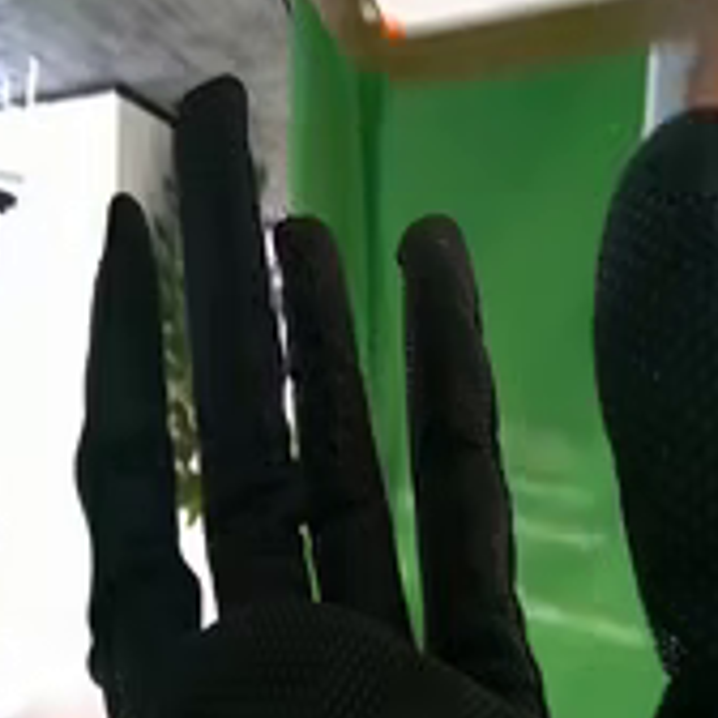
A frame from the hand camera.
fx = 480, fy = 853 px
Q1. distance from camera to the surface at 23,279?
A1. It's 251.8 cm away.

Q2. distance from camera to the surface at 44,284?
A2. It's 249.4 cm away.

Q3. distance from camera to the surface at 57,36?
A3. It's 198.8 cm away.

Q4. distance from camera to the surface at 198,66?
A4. It's 222.7 cm away.

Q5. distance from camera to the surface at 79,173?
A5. It's 245.5 cm away.

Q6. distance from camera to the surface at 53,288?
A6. It's 248.2 cm away.

